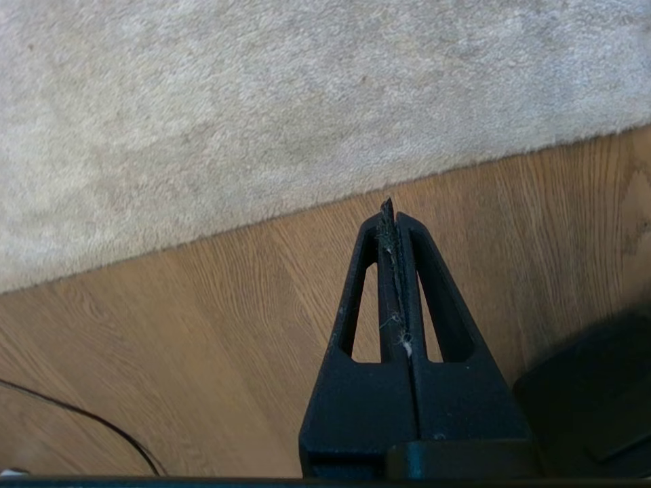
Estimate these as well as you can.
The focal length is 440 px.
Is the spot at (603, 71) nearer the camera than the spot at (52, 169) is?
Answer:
Yep.
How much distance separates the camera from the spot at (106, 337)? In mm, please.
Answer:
Estimated at 618 millimetres.
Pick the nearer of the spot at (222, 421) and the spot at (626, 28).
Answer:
The spot at (626, 28), it seems.
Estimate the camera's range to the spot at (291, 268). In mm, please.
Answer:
Around 530 millimetres.
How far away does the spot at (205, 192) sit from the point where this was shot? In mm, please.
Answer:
I'd estimate 485 millimetres.
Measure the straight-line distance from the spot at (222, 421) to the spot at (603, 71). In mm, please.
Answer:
Around 661 millimetres.
